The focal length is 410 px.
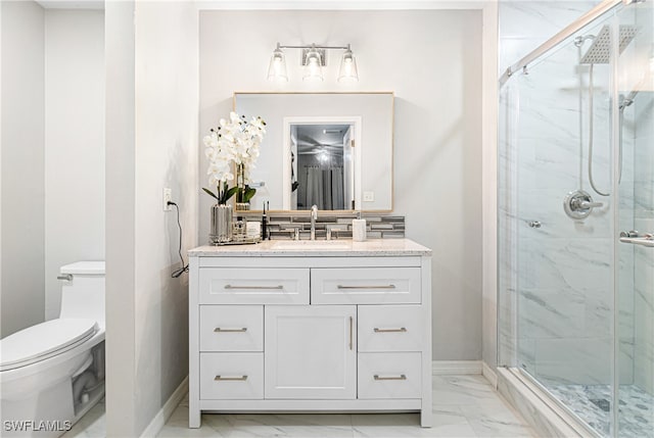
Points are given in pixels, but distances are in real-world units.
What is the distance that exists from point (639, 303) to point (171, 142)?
7.51ft

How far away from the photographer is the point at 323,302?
1992 millimetres

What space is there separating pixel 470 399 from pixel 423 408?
0.46m

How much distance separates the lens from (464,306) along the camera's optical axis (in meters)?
2.66

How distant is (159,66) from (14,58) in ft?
3.82

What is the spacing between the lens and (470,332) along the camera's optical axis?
8.74 ft

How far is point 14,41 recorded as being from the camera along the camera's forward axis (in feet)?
8.02

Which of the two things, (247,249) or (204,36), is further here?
(204,36)

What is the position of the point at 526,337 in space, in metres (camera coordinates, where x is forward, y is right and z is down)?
(2.25, 1.10, 0.65)

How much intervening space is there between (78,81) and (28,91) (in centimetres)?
28

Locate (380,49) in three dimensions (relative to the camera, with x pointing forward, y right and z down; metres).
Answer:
(2.65, 0.35, -1.10)

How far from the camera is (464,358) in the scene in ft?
8.73

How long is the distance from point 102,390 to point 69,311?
0.49m

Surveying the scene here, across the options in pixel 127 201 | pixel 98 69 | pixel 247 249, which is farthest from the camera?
pixel 98 69

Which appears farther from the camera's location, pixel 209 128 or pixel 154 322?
pixel 209 128

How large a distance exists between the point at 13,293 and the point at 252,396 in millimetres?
1663

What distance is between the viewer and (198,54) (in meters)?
2.64

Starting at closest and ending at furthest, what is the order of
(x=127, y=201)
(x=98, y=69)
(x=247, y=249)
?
(x=127, y=201), (x=247, y=249), (x=98, y=69)

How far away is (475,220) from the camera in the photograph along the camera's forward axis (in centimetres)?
266

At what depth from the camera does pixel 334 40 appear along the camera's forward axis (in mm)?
2652

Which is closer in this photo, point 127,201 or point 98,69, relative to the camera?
point 127,201

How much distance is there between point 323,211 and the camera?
2650mm

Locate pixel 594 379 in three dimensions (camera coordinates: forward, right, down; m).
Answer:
(1.81, 1.18, 0.71)
